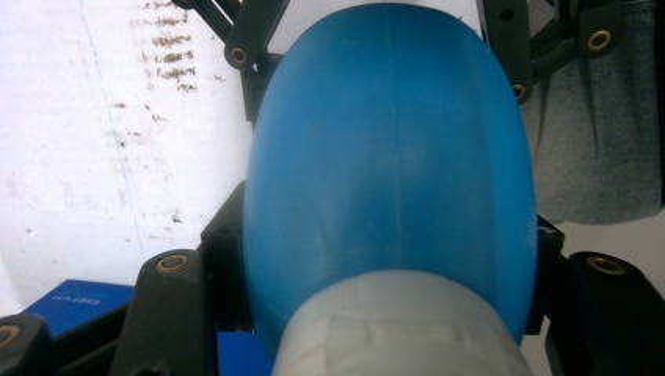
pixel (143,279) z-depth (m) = 0.068
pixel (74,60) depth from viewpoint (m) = 0.254
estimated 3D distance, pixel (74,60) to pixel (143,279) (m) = 0.270
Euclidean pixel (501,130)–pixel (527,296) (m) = 0.036
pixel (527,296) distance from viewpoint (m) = 0.072
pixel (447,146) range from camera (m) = 0.066
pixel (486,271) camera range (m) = 0.067
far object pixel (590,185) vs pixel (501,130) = pixel (590,185)
